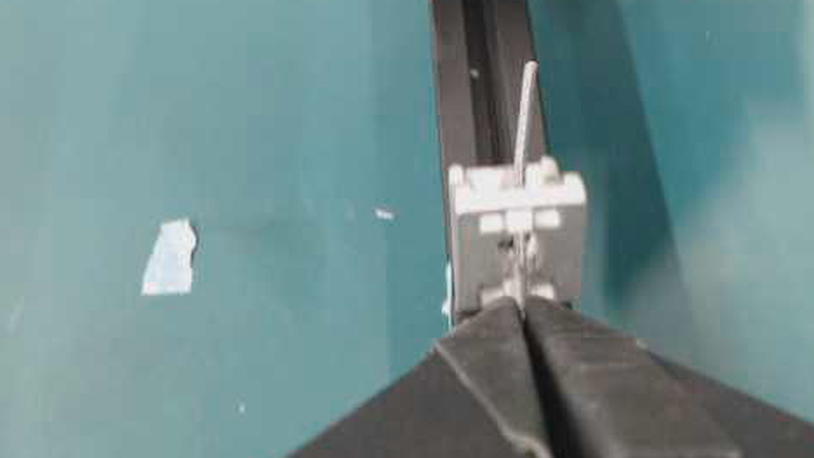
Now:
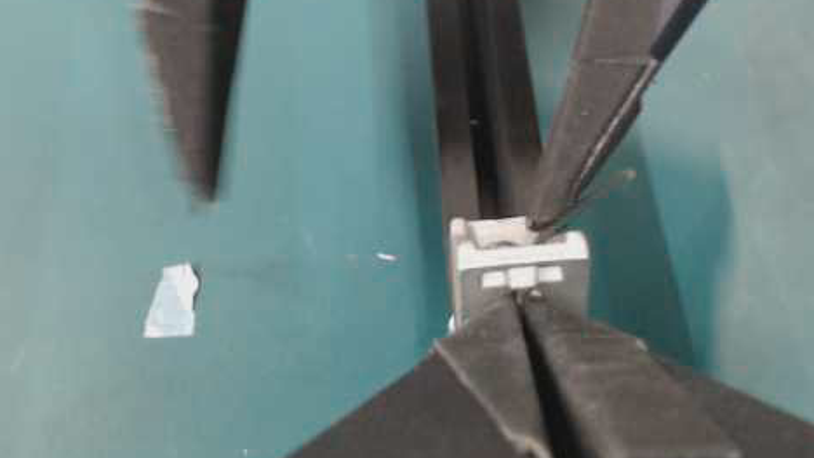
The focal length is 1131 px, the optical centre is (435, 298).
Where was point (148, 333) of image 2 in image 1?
[146, 290]
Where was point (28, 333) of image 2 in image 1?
[26, 289]
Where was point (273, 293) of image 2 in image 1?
[271, 250]
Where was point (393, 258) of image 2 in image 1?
[392, 216]
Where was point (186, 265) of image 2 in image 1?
[185, 221]
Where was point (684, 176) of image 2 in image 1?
[683, 135]
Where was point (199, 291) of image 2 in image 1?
[196, 248]
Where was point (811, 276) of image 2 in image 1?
[809, 235]
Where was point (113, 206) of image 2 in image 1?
[110, 162]
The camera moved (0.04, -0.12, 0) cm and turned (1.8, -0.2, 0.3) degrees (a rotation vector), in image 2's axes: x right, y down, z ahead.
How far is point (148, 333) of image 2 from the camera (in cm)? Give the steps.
In image 1: (146, 290)
Lens distortion: small
Corrected for the turn = (146, 290) rotated by (-1.8, 0.2, -0.3) degrees = (150, 327)
Disparity in y = 327 - 333 = -6 px, too small to triangulate
Depth by eye ≈ 23.9 cm
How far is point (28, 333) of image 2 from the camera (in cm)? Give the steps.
In image 1: (26, 289)
Lens distortion: small
Corrected for the turn = (26, 289) rotated by (-1.8, 0.2, -0.3) degrees = (30, 327)
Disparity in y = 327 - 333 = -6 px, too small to triangulate
Depth by eye ≈ 24.1 cm
